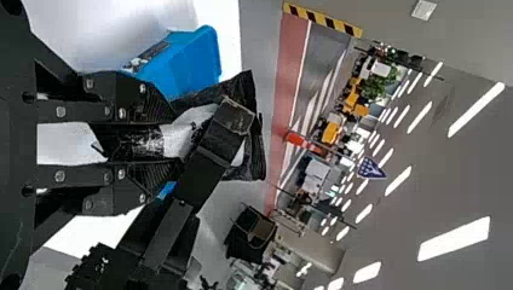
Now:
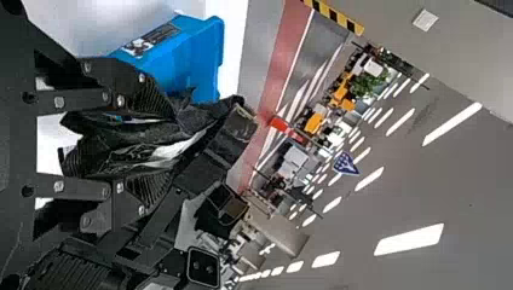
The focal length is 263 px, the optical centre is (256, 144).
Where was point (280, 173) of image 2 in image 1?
[304, 188]
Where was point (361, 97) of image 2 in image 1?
[373, 100]
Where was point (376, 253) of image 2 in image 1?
[420, 258]
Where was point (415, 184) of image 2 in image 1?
[448, 178]
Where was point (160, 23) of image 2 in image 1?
[154, 42]
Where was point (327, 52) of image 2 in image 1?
[331, 60]
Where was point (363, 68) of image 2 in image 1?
[370, 70]
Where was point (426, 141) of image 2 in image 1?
[451, 132]
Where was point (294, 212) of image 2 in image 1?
[326, 226]
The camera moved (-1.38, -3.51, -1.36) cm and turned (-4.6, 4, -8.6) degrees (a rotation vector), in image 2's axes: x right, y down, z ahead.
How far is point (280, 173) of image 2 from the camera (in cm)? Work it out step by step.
Match in image 1: (304, 188)
Lens distortion: small
Without the rotation = (304, 188) rotated by (4.6, -4, 8.6) degrees = (279, 171)
Parallax in y = 171 - 173 = -2 px, too small to triangulate
Depth by eye ≈ 824.5 cm
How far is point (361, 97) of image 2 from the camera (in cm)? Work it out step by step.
Match in image 1: (373, 100)
Lens distortion: small
Without the rotation = (373, 100) rotated by (4.6, -4, 8.6) degrees = (360, 96)
Parallax in x = 360 - 361 = -1 px, too small to triangulate
Depth by eye ≈ 960.1 cm
